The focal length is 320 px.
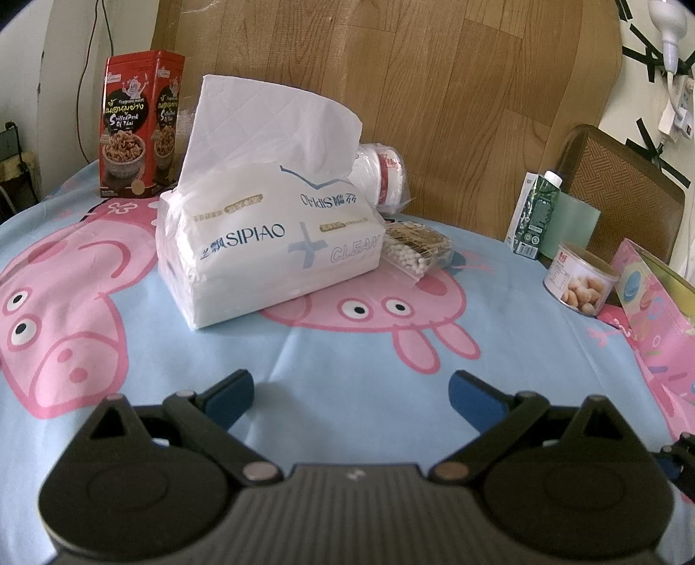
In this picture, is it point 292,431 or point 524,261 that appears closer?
point 292,431

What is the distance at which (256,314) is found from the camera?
0.197 metres

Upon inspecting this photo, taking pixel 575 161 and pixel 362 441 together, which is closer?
pixel 362 441

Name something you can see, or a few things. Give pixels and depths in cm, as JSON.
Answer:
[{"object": "red snack tin", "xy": [139, 126], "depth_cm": 27.9}, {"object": "plastic-wrapped white roll", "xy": [382, 173], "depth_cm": 35.5}, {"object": "cartoon tablecloth", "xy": [347, 347], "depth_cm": 18.9}, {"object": "can", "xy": [577, 278], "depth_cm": 28.7}, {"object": "capped carton", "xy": [539, 213], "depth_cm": 39.3}]

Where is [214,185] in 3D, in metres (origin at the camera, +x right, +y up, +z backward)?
(-0.081, 0.065, -0.164)

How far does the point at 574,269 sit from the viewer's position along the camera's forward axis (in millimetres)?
289

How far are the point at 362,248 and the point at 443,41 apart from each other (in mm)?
357

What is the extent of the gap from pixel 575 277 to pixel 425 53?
354 millimetres

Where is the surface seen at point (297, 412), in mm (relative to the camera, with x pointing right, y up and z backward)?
(-28, -54, -146)

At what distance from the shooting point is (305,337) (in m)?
0.189

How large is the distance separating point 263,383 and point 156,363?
0.201ft

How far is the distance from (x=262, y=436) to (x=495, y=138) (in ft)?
1.582

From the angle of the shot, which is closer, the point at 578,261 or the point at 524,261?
the point at 578,261

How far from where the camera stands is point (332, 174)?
23.5 centimetres

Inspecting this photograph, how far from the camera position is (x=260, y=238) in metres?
0.174

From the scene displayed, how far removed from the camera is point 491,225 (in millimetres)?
483

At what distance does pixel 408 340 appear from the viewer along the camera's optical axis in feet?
0.671

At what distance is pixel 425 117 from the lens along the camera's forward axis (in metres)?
0.408
